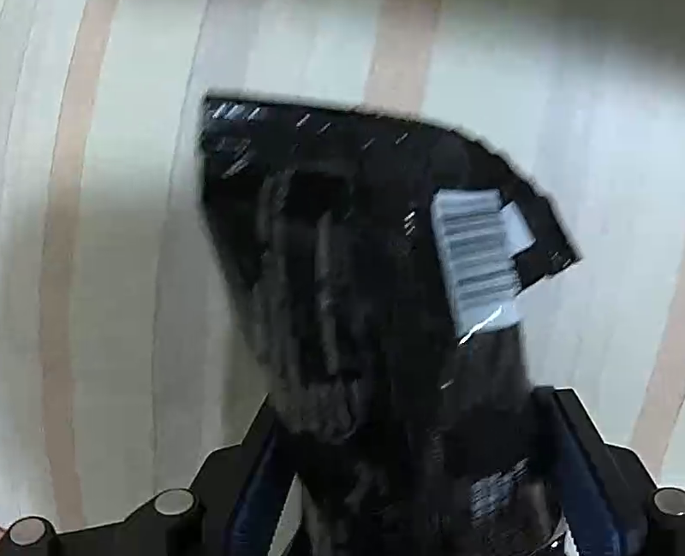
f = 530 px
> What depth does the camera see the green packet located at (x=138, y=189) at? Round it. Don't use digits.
no green packet in this image
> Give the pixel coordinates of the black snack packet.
(x=388, y=332)
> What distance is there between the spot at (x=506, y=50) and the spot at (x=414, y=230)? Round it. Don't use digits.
two inches
